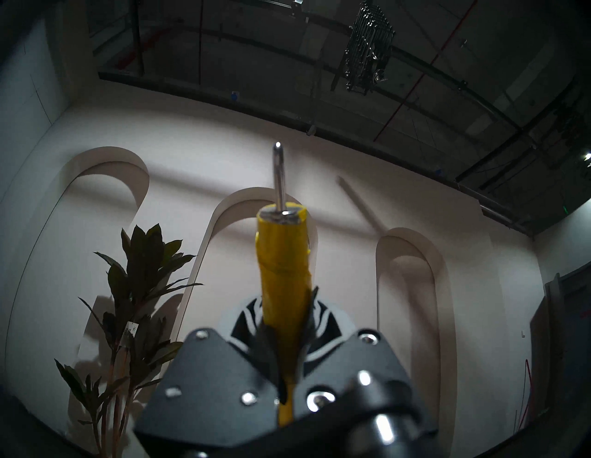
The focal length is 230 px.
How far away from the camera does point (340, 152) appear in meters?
2.234

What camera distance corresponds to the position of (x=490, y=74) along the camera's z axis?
2.547m

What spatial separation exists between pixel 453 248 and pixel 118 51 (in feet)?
16.031

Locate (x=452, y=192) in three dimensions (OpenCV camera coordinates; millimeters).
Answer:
(1938, -411, 2481)

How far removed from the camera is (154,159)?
5.369 feet

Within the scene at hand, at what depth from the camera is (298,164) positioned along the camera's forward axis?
199.9 cm

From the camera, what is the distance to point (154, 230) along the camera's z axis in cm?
106.5

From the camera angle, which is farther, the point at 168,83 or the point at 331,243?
the point at 168,83

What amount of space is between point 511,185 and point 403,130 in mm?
2492

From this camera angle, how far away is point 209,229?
1583 millimetres

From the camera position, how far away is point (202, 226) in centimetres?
150.6

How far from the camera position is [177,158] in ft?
5.559

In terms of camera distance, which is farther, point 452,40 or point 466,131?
point 466,131

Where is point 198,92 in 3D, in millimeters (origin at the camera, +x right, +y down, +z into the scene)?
(-893, -1313, 2036)

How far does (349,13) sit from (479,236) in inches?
119.85

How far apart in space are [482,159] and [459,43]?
1.934 meters

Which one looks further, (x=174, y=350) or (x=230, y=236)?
(x=230, y=236)
